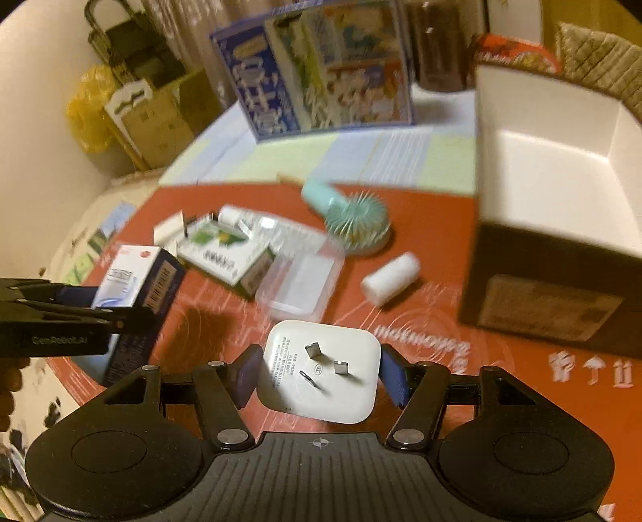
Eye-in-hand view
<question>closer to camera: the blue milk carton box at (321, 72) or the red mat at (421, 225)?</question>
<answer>red mat</answer>
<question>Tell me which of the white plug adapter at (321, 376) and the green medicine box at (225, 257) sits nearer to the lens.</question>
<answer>white plug adapter</answer>
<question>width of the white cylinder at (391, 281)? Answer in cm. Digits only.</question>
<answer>2.7</answer>
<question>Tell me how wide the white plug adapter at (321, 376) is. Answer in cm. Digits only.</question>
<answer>5.1</answer>
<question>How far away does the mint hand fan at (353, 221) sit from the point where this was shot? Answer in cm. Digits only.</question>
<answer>27.8</answer>
